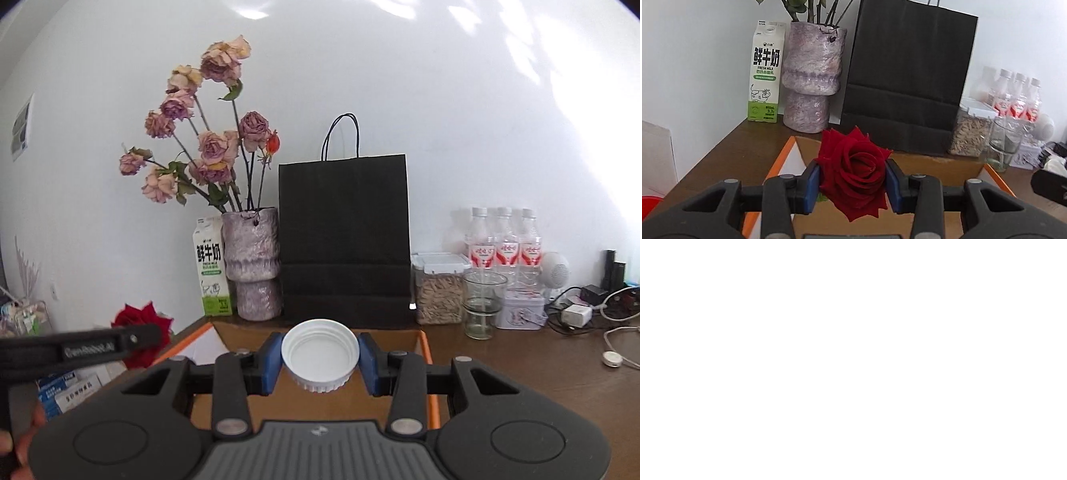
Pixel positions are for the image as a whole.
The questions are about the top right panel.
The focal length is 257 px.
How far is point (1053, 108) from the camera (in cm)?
64.7
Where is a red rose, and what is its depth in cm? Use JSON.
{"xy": [855, 174], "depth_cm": 13.2}
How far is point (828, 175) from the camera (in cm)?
13.2
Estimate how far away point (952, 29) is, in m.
0.499
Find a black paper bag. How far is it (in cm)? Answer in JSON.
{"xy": [907, 75], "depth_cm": 53.1}
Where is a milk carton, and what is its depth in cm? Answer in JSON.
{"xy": [765, 71], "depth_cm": 54.8}
